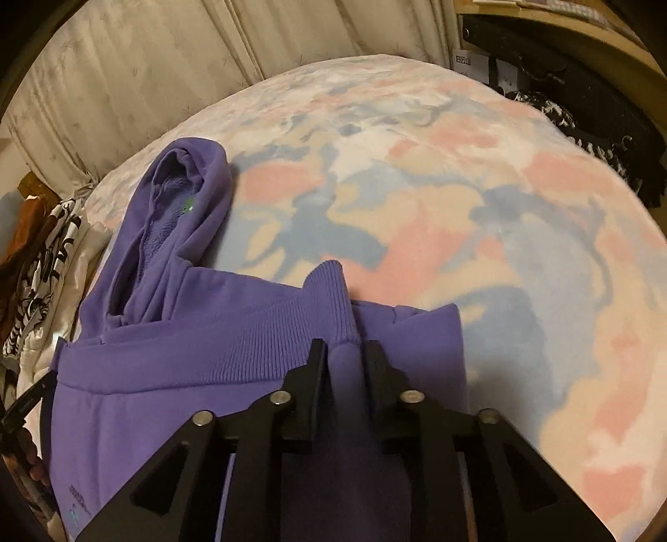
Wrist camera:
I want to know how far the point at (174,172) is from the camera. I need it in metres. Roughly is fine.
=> Relative to the camera, the point at (174,172) sits at a depth of 0.29 m.
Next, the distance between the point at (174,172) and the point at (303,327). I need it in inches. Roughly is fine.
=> The actual distance between the point at (174,172) and the point at (303,327) is close to 13 in.
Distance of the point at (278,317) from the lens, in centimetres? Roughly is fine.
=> The range from the camera to the point at (278,317) is 15 cm.
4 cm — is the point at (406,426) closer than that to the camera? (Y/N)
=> N.
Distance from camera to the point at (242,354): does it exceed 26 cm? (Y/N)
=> N.
